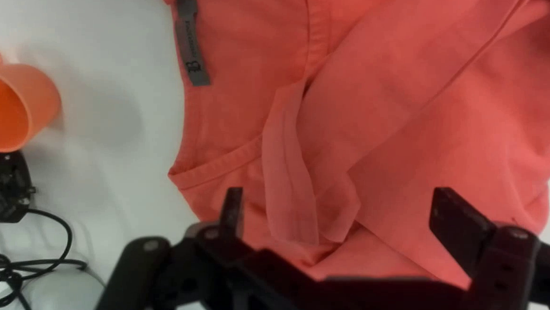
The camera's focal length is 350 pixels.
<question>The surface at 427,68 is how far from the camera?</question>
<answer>0.175 m</answer>
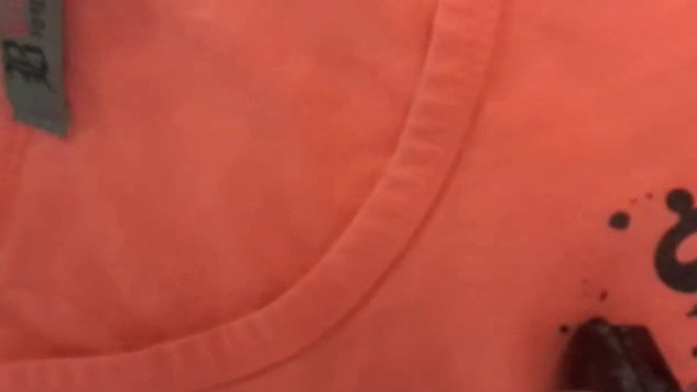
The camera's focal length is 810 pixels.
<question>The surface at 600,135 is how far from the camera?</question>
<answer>0.160 m</answer>
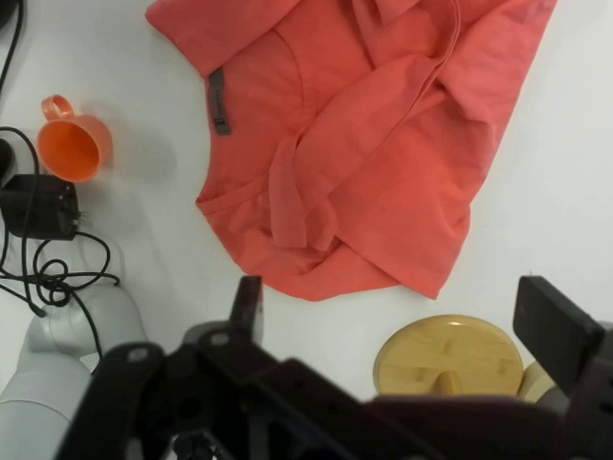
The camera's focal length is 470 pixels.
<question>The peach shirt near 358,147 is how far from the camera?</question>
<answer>0.384 m</answer>
